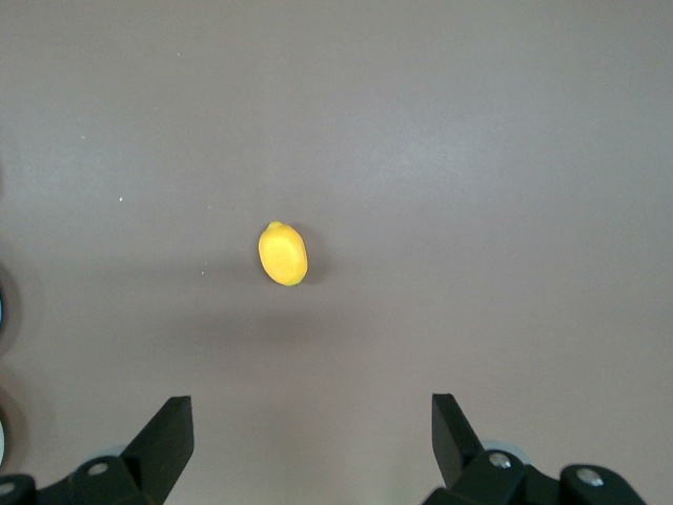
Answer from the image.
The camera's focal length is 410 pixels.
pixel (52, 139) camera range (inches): 23
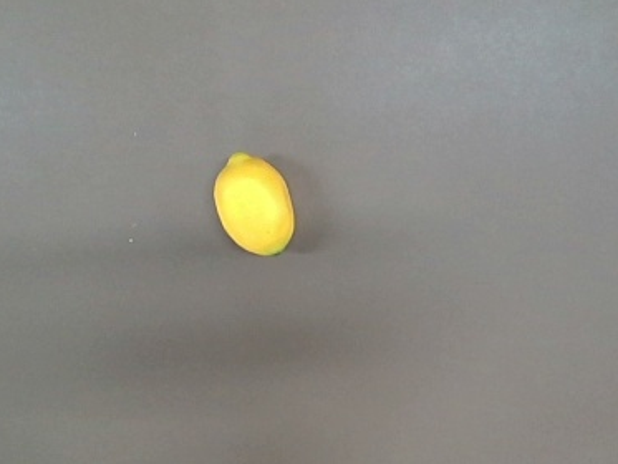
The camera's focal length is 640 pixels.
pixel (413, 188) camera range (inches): 22
